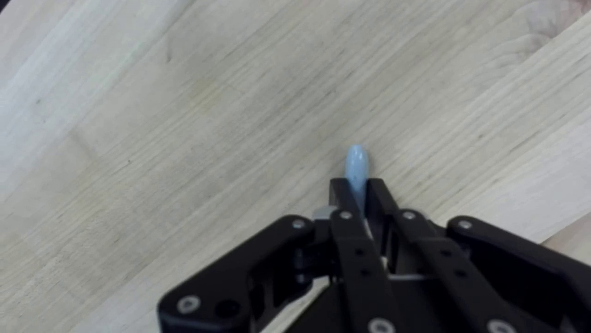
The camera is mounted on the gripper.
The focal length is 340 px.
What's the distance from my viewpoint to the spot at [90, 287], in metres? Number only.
0.215

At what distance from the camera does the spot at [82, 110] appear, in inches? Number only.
7.4

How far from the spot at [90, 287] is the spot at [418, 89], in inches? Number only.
9.0

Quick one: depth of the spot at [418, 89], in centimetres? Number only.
17.0

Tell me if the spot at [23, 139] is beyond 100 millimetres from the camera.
Yes.

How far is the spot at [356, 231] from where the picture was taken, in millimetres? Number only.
116

